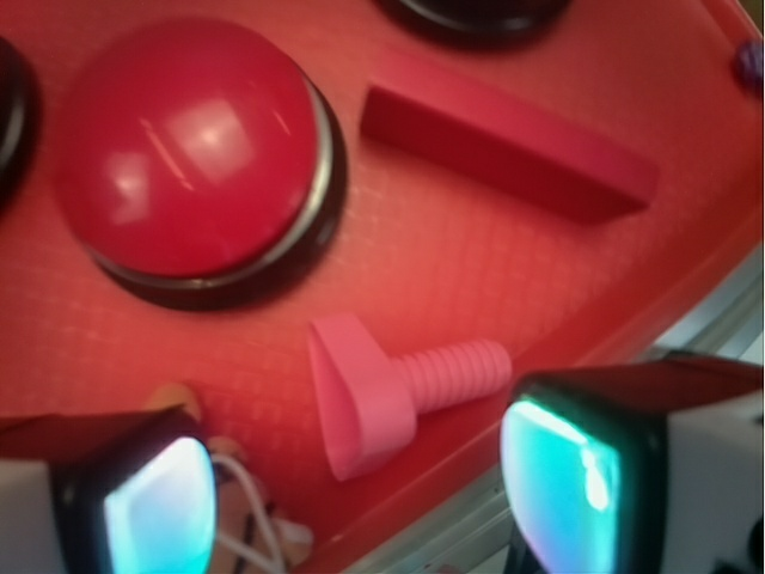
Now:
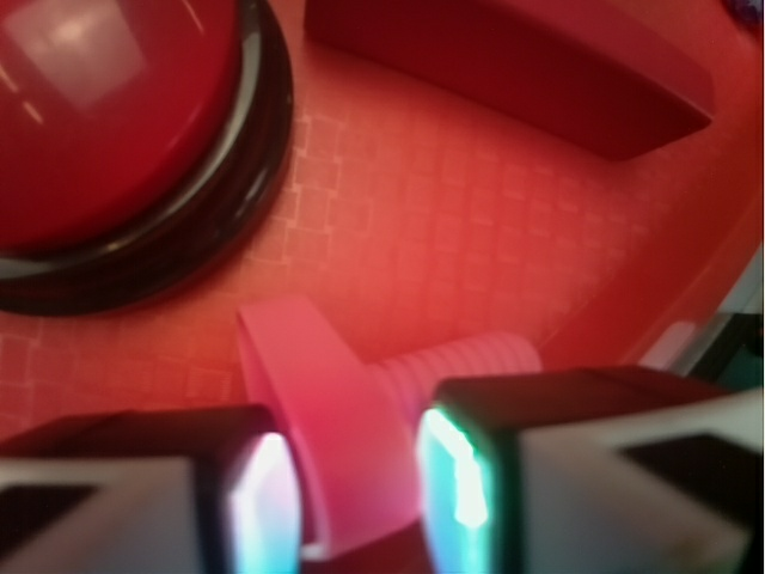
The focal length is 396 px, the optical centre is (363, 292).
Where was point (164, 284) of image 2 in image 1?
[258, 295]
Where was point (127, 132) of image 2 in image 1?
[253, 211]
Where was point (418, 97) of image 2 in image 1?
[434, 176]
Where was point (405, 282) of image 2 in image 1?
[414, 305]
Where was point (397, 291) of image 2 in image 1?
[408, 311]
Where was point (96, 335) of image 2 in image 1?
[209, 324]
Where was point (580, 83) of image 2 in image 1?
[545, 175]
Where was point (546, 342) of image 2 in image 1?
[516, 357]
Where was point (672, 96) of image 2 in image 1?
[613, 186]
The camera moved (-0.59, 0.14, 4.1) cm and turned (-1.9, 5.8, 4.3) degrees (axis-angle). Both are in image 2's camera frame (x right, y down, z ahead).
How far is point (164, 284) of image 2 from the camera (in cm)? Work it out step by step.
In image 1: (258, 295)
Lens distortion: small
Corrected for the turn = (258, 295) rotated by (1.9, -5.8, -4.3) degrees = (214, 291)
Shift in x = 214 - 164 = 50 px
Pixels from centre = 214 - 363 = -149 px
Depth = (focal length × move right - pixels from centre × move ahead) / shift = (396 × (-0.59) - (-149) × 4.1) / 50 = (-233.64 - (-610.9)) / 50 = 377.26 / 50 = 7.5 cm
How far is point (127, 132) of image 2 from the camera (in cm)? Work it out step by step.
In image 1: (253, 211)
Lens distortion: too large to triangulate
Estimated depth ≈ 5.2 cm
